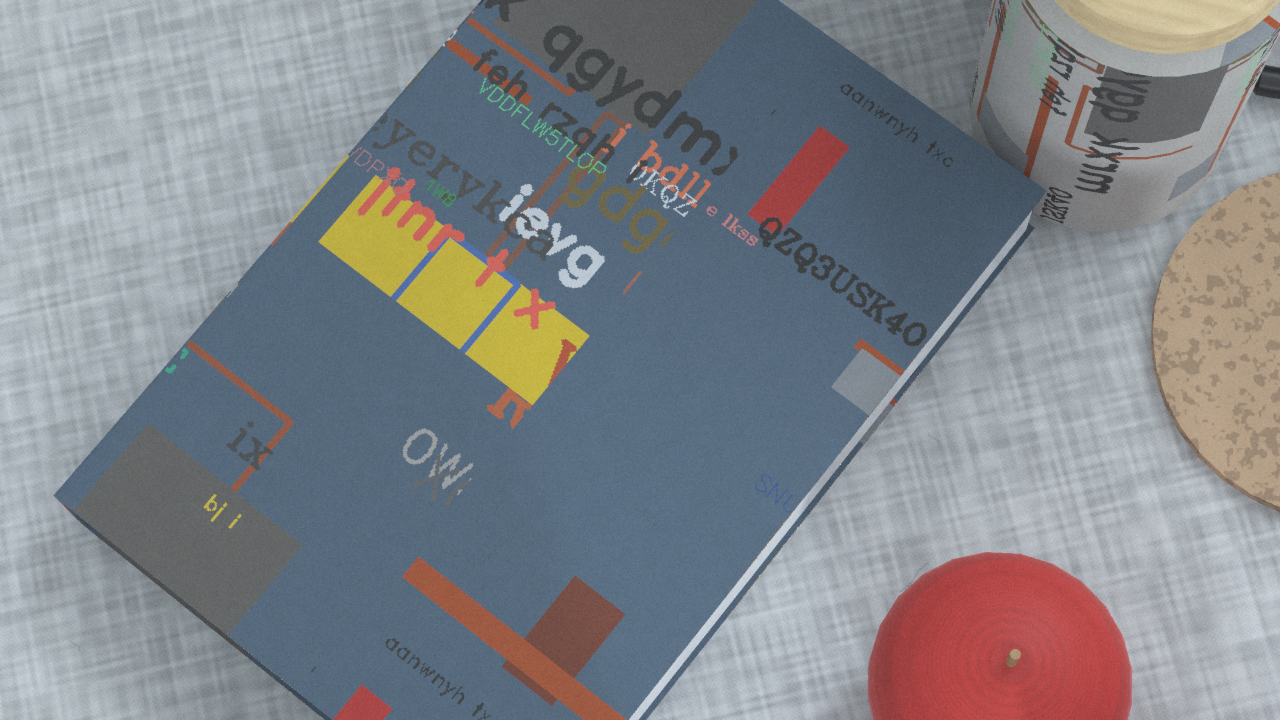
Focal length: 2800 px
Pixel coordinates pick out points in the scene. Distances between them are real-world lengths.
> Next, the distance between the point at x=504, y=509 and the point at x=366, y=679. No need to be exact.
Around 2 in, point to point.
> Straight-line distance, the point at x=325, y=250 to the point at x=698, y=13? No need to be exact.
About 5 in, straight-line.
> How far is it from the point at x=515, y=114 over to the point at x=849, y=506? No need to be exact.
My estimate is 5 in.
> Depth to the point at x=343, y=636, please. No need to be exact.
Estimated at 28 in.
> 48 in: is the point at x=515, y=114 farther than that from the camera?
No.
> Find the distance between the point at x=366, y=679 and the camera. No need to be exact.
It's 28 in away.
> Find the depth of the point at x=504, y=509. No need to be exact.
I'd say 28 in.
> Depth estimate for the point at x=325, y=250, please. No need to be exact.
29 in or so.
